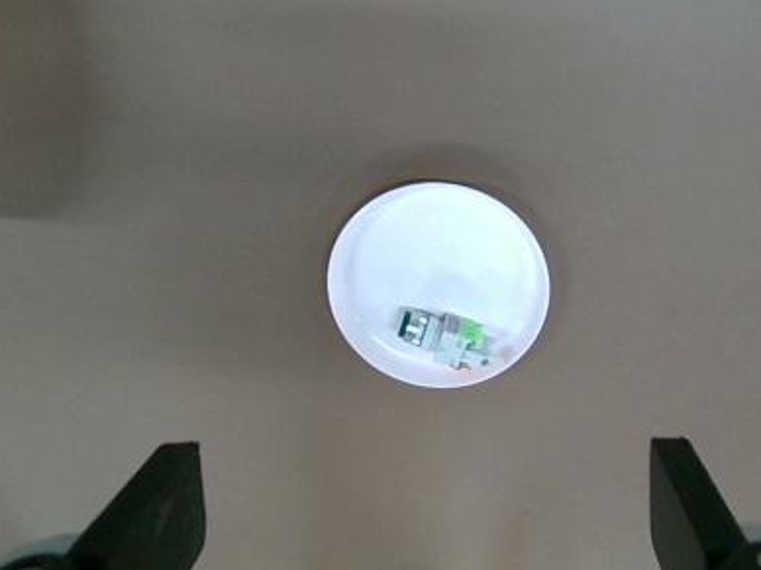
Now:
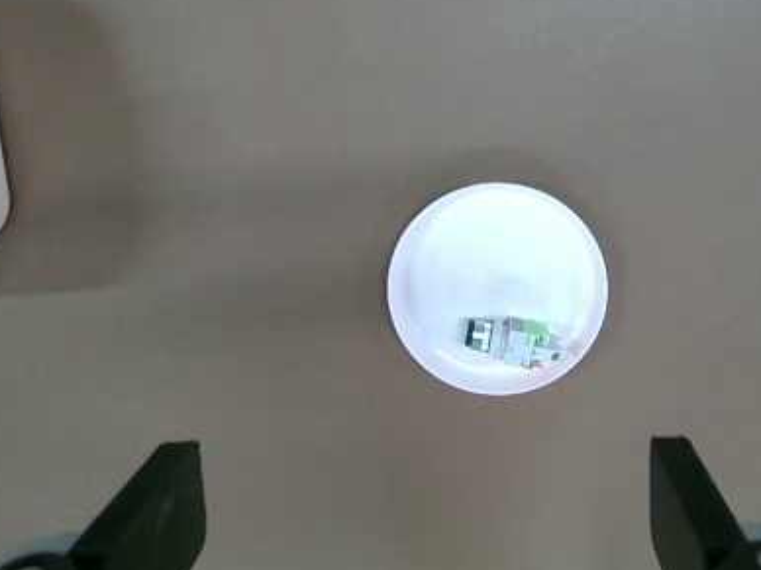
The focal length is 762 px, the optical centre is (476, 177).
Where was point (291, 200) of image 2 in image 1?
[242, 164]
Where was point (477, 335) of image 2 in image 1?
[411, 329]
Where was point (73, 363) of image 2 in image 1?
[5, 287]
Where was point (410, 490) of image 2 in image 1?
[327, 457]
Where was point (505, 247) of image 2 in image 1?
[453, 246]
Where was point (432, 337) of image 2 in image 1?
[367, 322]
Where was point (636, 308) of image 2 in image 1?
[575, 324]
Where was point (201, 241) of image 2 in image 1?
[145, 190]
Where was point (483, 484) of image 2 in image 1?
[398, 462]
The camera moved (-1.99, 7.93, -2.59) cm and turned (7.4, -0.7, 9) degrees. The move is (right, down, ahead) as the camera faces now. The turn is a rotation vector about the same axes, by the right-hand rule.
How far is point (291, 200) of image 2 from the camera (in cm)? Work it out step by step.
Same point in image 1: (242, 164)
Lens distortion: small
With the camera's turn undone = (242, 164) rotated by (-7.4, 0.7, -9) degrees = (259, 299)
Shift in y = 299 - 200 = 99 px
Pixels from centre = 299 - 177 = 122 px
Depth = (focal length * move down - pixels from centre * move ahead) / shift = (762 * 7.93 - 122 * (-2.59)) / 99 = (6042.66 - (-315.98)) / 99 = 6358.64 / 99 = 64.2 cm
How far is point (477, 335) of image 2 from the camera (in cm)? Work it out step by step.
Same point in image 1: (411, 329)
Lens distortion: small
With the camera's turn undone = (411, 329) rotated by (-7.4, 0.7, -9) degrees = (452, 442)
Shift in y = 442 - 335 = 107 px
Pixels from centre = 442 - 177 = 265 px
Depth = (focal length * move down - pixels from centre * move ahead) / shift = (762 * 7.93 - 265 * (-2.59)) / 107 = (6042.66 - (-686.35)) / 107 = 6729.01 / 107 = 62.9 cm
